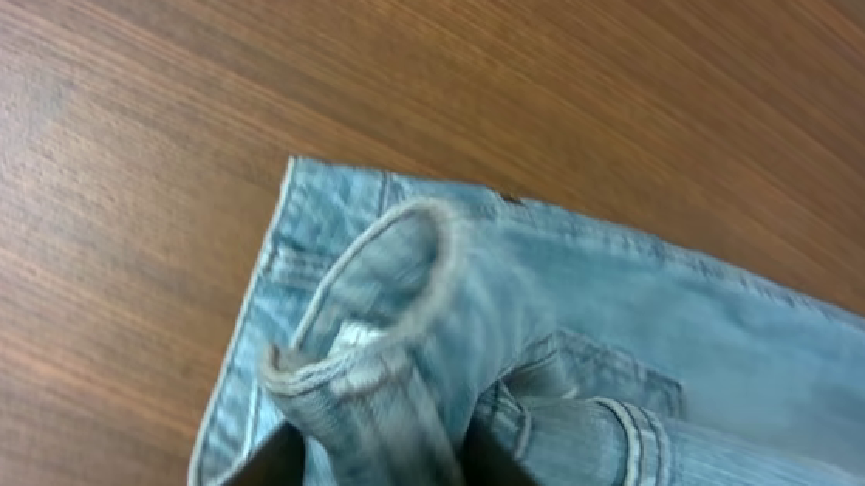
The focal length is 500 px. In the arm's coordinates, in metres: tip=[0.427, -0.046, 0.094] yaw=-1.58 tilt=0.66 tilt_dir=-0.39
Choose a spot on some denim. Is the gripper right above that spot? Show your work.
Denim: at (667, 381)
Going straight down, the gripper lands at: (309, 391)
Gap right in the picture ≈ 0.171 m
Gap up in the picture ≈ 0.002 m
Picture right, in the arm's axes = (cos(yaw), sin(yaw)) = (cos(-1.58), sin(-1.58)) = (-0.009, -1.000)
Picture up, in the arm's axes = (-sin(yaw), cos(yaw)) = (1.000, -0.009)
Move = gap right * picture right + gap up * picture up = 0.171 * (-0.009, -1.000) + 0.002 * (1.000, -0.009) = (0.000, -0.171) m
New position = tip + move = (0.427, -0.046) + (0.000, -0.171) = (0.427, -0.217) m
Distance to move = sqrt(0.000^2 + (-0.171)^2) = 0.171 m
Lined up (within 0.02 m)? 0.171 >= 0.02, so no
